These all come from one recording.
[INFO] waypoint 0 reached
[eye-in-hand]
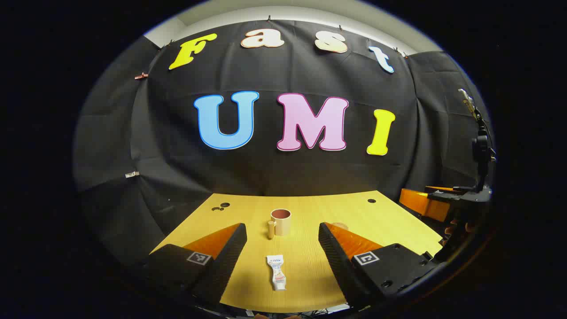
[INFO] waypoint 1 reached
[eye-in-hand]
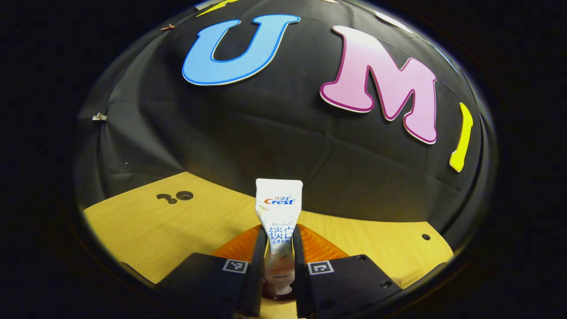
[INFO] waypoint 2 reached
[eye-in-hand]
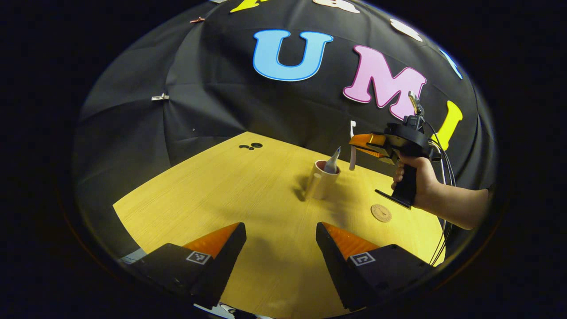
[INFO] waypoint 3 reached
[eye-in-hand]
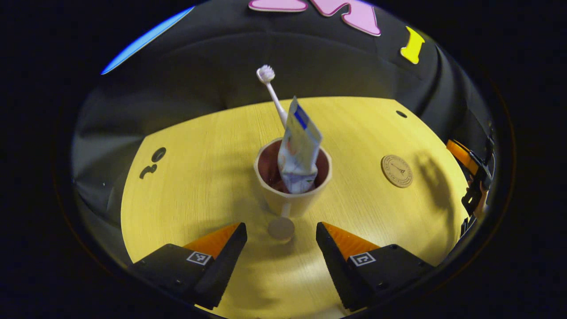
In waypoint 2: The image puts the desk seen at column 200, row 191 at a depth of 12.5 in.
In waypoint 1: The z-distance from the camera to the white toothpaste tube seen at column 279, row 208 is 4.9 in.
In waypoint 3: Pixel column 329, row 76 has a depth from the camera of 12.3 in.
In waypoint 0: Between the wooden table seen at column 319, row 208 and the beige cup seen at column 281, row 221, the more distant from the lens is the wooden table.
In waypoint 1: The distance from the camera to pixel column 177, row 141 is 14.8 in.
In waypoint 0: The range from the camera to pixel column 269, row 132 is 25.5 in.
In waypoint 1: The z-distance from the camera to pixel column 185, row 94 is 11.7 in.
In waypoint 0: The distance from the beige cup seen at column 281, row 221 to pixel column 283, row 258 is 5.9 in.
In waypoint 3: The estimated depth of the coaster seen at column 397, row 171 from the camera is 9.1 in.
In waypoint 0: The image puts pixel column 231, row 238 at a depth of 4.1 in.
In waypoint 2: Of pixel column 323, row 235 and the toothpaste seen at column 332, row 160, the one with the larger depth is the toothpaste seen at column 332, row 160.
